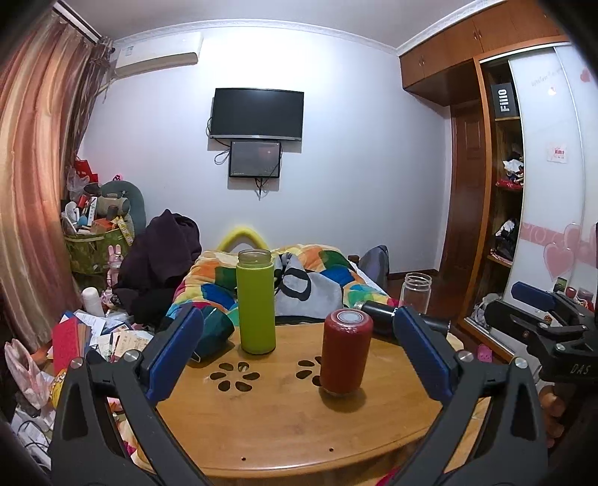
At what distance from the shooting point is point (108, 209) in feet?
4.269

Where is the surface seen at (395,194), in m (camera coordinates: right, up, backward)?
(0.945, 0.462, -2.101)

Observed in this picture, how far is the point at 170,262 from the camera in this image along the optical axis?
0.895m

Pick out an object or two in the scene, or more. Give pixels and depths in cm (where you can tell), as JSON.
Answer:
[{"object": "wardrobe", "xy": [504, 187]}, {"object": "round wooden table", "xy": [284, 423], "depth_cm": 22.2}, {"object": "colourful quilt", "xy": [339, 278]}, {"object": "green cup", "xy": [256, 303], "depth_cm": 35.5}, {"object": "red cup", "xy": [345, 351], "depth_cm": 24.5}, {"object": "dark teal cup", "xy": [213, 333], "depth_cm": 34.0}]

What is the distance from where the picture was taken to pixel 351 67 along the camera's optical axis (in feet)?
5.565

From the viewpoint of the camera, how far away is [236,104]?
1.548 meters

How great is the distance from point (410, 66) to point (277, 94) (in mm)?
1431

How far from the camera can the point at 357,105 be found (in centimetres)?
180.9

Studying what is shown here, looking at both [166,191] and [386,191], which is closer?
[166,191]

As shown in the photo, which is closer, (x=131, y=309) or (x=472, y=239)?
(x=131, y=309)

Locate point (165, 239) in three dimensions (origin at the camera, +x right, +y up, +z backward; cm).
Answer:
(-60.4, 0.9, -91.2)

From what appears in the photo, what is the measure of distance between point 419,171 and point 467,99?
105.9cm

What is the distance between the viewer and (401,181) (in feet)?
6.837

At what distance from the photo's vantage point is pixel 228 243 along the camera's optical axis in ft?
6.042

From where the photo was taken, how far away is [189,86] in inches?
57.62

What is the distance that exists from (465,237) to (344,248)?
53.65 inches

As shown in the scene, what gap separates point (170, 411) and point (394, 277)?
241.2 cm

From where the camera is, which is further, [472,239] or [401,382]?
[472,239]
